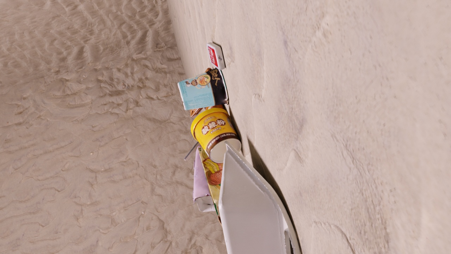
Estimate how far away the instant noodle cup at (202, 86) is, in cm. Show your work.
Edge pixels: (181, 101), (226, 87)
Real span across the line of sight ~ 12.6 cm
Apparent span = sqrt((226 - 181)**2 + (101 - 87)**2) = 47 px
Focal length ~ 320 px
Depth = focal length * real span / apparent span = 320 * 12.6 / 47 = 85.8 cm
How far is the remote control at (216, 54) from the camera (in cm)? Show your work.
Edge pixels: (213, 42), (219, 69)
Real span across the line of sight ~ 7.0 cm
Apparent span = sqrt((219 - 213)**2 + (69 - 42)**2) = 28 px
Depth = focal length * real span / apparent span = 320 * 7.0 / 28 = 80.0 cm
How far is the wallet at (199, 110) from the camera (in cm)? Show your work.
Edge pixels: (211, 68), (193, 117)
Real span across the line of sight ~ 16.2 cm
Apparent span = sqrt((211 - 193)**2 + (117 - 68)**2) = 52 px
Depth = focal length * real span / apparent span = 320 * 16.2 / 52 = 99.7 cm
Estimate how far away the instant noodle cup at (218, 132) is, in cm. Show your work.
Edge pixels: (199, 113), (223, 161)
Real span across the line of sight ~ 14.7 cm
Apparent span = sqrt((223 - 199)**2 + (161 - 113)**2) = 54 px
Depth = focal length * real span / apparent span = 320 * 14.7 / 54 = 87.1 cm
